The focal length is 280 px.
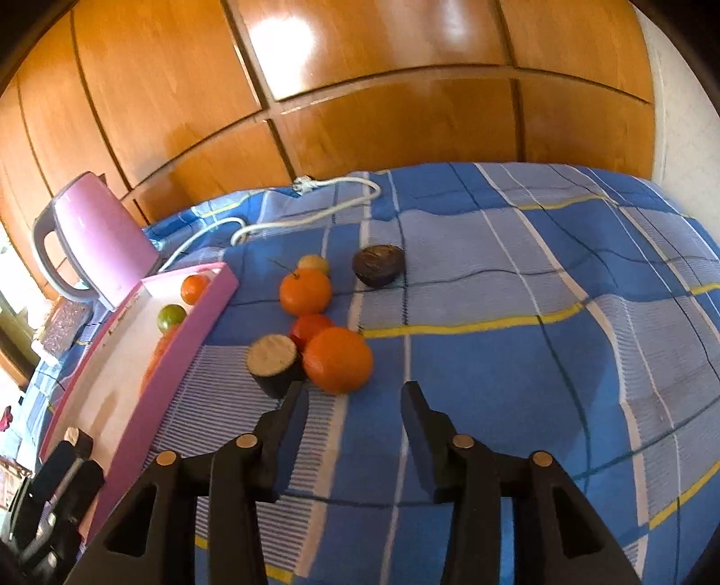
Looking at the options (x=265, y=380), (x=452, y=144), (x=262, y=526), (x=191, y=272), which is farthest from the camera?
(x=452, y=144)

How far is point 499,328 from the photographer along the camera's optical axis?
0.161 m

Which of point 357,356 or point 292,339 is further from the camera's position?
point 292,339

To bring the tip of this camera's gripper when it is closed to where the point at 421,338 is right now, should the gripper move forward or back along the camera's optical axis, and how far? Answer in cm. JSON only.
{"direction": "forward", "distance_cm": 4.4}

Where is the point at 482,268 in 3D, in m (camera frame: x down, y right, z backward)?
(-0.036, 0.102, -0.201)

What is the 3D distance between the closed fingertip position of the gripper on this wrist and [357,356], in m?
0.021

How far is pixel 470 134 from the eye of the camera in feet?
1.112

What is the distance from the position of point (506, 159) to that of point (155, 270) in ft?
2.027

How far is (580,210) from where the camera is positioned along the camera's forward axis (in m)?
0.213

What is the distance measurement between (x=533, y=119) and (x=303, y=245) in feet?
1.370

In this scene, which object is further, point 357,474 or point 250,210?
point 250,210

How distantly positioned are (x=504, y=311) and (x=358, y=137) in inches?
13.78

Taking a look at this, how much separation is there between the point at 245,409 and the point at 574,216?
0.352m

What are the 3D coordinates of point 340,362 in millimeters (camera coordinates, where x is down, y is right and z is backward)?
(25, -7, -142)

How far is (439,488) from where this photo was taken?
0.211ft

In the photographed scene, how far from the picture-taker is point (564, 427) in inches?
3.93

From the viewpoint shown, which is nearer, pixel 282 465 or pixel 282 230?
pixel 282 465

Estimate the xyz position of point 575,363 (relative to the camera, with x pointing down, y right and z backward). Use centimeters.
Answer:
(2.9, 12.8, -12.1)

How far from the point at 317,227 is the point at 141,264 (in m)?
0.314

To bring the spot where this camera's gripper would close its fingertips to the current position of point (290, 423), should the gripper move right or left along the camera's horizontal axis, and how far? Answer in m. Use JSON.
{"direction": "left", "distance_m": 0.023}

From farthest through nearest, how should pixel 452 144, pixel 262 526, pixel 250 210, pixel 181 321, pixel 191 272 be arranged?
pixel 250 210
pixel 452 144
pixel 191 272
pixel 181 321
pixel 262 526

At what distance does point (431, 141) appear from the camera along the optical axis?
360 mm

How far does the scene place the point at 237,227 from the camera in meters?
0.396

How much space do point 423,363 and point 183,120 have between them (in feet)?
1.756

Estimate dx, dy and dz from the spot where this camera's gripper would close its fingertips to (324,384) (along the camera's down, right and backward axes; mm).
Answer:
(1, -17, -15)

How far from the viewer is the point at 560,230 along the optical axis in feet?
0.683

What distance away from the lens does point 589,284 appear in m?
0.153
